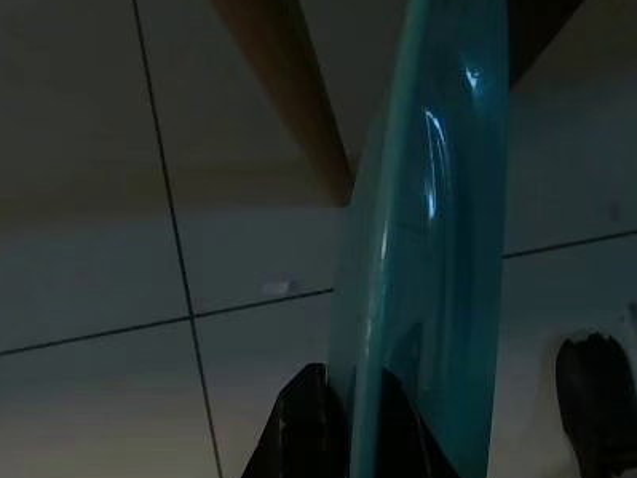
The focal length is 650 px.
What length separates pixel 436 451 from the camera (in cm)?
7.8

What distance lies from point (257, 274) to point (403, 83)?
56.3cm

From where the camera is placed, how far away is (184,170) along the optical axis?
0.66 m

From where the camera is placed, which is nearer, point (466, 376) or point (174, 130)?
point (466, 376)

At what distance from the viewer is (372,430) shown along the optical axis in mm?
78

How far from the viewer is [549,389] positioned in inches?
25.04

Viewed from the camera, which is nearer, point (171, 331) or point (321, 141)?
point (321, 141)

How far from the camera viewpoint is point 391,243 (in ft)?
0.27

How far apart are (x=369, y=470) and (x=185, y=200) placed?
60.1 centimetres

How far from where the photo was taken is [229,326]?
643mm

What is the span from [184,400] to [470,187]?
52.2 centimetres

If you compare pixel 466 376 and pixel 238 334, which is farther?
pixel 238 334

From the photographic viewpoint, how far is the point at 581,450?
610mm

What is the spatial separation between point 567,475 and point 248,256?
38.5 cm

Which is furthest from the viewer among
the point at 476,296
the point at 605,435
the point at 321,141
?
the point at 605,435

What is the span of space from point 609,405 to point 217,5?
1.660ft

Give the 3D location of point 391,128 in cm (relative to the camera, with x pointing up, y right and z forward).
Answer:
(1.5, 1.0, 8.8)

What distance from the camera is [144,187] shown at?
0.66 m

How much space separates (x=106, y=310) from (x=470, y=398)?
1.726 ft

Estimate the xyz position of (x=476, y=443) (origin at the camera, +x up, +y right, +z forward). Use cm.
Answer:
(-6.5, 5.0, 20.1)

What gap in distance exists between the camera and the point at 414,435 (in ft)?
0.26

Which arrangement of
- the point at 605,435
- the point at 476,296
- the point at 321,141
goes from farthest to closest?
the point at 605,435, the point at 321,141, the point at 476,296

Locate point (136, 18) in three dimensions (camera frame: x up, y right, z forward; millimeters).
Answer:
(233, -194, 691)
